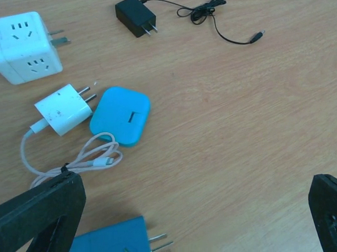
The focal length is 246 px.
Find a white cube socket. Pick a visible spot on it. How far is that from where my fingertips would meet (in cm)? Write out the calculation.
Where the fingertips would meet: pixel (197, 186), depth ≈ 9.5 cm
White cube socket: pixel (25, 46), depth ≈ 25.3 cm
Forward = object depth - fingertip depth = 25.3 - 9.5 = 15.8 cm
Right of the fingertips ≈ -17.8 cm
Down from the fingertips ≈ -9.0 cm
Straight-line distance = √(forward² + right² + down²) = √(15.8² + (-17.8)² + (-9.0)²) = 25.4 cm
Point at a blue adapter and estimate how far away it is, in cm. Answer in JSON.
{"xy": [116, 237], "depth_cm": 19.2}
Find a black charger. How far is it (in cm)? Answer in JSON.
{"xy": [135, 15], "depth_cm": 33.4}
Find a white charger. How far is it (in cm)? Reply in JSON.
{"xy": [63, 108], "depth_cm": 26.2}
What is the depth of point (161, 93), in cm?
31.9
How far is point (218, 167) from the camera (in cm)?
29.0
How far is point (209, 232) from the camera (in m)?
0.259
